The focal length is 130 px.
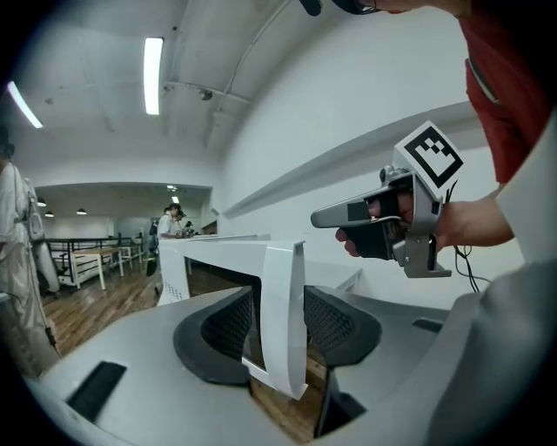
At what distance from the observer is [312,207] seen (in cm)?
103.4

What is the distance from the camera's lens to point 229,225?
2852 millimetres

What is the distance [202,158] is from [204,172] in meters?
0.333

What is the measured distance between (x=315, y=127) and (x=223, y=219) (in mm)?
2687

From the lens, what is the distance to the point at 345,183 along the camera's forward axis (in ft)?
2.616

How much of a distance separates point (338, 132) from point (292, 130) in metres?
0.457

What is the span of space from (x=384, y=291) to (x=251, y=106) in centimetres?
265.2

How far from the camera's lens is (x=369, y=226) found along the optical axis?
0.138 meters

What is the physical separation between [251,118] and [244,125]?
226 millimetres

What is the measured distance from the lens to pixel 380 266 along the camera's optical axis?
63.0cm

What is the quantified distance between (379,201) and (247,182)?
169.2 cm

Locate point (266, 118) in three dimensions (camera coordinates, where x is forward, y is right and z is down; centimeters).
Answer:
(129.2, -15.5, -121.5)

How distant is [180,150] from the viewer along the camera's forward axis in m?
2.317

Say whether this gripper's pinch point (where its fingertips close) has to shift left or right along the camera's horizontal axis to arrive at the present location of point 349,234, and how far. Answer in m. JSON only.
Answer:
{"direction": "right", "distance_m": 0.081}

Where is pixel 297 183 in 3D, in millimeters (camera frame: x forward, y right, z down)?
(1160, 156, -355)

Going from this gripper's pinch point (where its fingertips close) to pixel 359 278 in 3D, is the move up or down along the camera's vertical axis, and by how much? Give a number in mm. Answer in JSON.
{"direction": "down", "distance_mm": 303}

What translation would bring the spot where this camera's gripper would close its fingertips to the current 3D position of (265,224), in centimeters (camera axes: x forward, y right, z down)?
(150.9, -19.4, -3.0)

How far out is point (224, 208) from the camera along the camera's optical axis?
2.546 m

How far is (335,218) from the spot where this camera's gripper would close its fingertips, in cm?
8.5

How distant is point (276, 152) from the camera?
45.06 inches

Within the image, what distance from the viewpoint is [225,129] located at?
218.6cm

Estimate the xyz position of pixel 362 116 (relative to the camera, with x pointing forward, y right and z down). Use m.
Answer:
(0.522, 0.442, -0.570)

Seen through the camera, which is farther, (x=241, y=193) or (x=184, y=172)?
(x=184, y=172)

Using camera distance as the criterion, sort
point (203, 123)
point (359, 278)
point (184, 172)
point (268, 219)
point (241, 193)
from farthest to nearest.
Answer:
point (184, 172), point (203, 123), point (241, 193), point (268, 219), point (359, 278)

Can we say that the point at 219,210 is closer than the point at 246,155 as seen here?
No

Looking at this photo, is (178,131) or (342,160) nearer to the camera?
(342,160)

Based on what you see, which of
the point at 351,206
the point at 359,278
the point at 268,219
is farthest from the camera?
the point at 268,219
